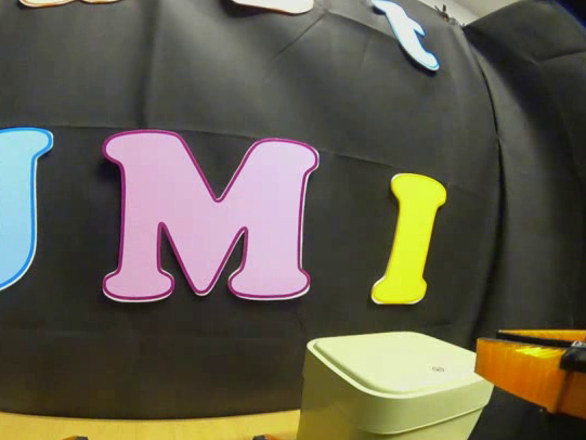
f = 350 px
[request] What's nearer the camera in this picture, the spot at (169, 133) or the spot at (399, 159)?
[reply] spot at (169, 133)
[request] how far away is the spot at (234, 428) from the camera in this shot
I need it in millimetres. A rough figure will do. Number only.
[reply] 612
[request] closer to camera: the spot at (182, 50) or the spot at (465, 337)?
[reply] spot at (182, 50)
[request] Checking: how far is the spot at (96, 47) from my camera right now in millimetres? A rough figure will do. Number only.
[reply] 491
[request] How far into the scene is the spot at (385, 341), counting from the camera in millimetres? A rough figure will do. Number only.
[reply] 460
